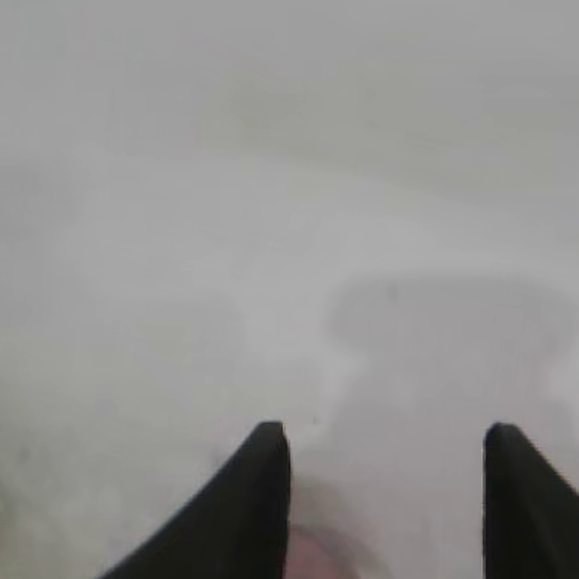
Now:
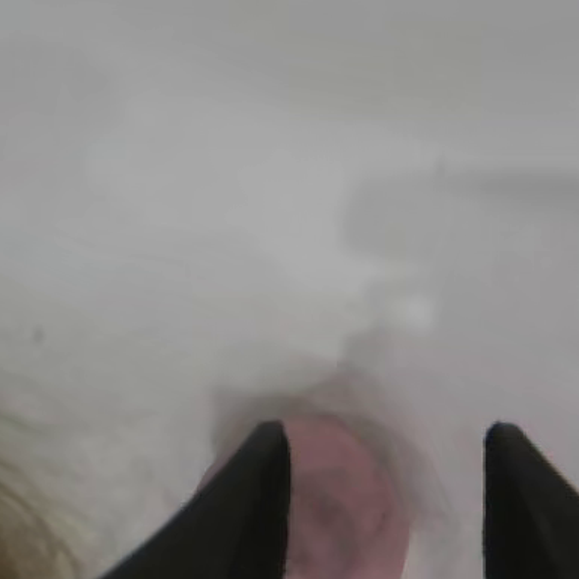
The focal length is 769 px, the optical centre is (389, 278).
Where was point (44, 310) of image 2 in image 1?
[30, 431]
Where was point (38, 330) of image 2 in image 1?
[23, 449]
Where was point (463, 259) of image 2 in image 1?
[416, 375]
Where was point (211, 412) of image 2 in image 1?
hidden
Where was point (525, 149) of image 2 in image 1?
[467, 278]
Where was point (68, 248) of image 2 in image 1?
[55, 372]
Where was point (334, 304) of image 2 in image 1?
[300, 419]
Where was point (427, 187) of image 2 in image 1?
[383, 311]
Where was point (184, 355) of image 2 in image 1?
[161, 470]
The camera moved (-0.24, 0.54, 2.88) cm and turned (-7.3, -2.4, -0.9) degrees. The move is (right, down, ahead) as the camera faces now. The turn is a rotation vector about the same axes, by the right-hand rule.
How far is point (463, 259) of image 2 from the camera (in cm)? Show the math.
In image 1: (416, 375)
Lens distortion: small
Without the rotation = (416, 375) rotated by (7.3, 2.4, 0.9) degrees = (447, 277)
Disparity in y = 277 - 259 = 18 px
Pixels from centre = 277 - 278 = -1 px
Depth = (focal length * move down - pixels from centre * move ahead) / disparity = (769 * 0.54 - (-1) * 2.88) / 18 = (415.26 - (-2.88)) / 18 = 418.14 / 18 = 23.2 cm
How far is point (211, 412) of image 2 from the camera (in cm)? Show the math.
In image 1: hidden, so can't triangulate
Estimated depth ~ 23.6 cm
